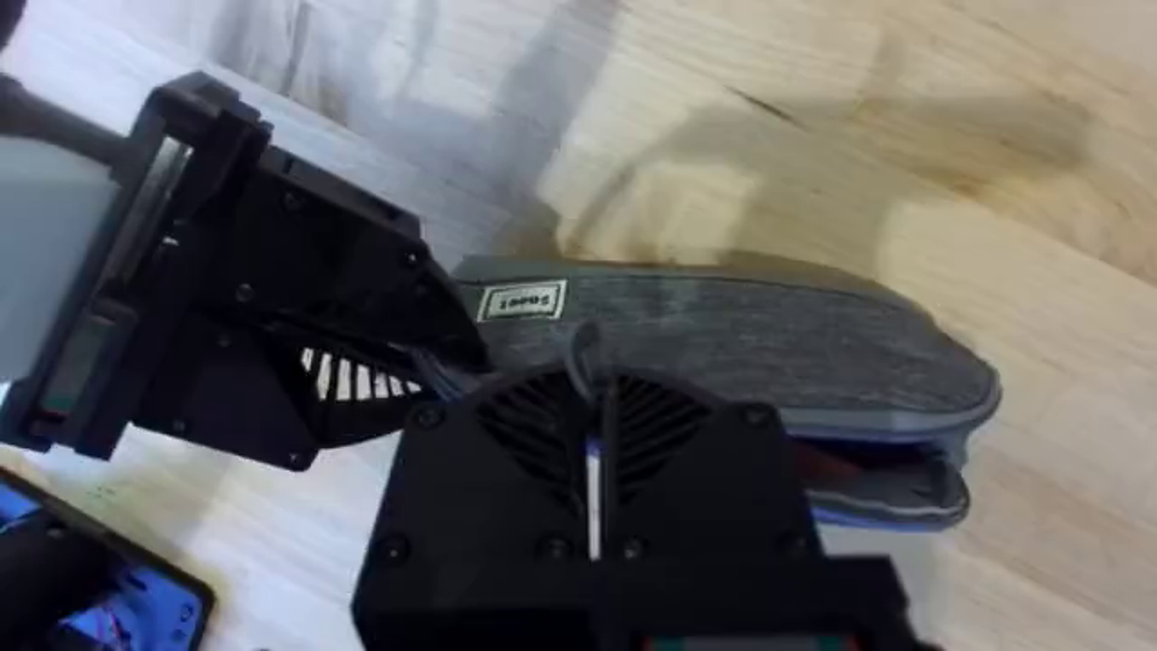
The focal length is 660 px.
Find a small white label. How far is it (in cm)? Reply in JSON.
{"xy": [512, 301], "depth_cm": 26.6}
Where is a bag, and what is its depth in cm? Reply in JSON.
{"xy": [792, 337], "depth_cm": 23.7}
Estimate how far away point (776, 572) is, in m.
0.100
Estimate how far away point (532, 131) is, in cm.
30.6
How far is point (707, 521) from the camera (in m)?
0.117
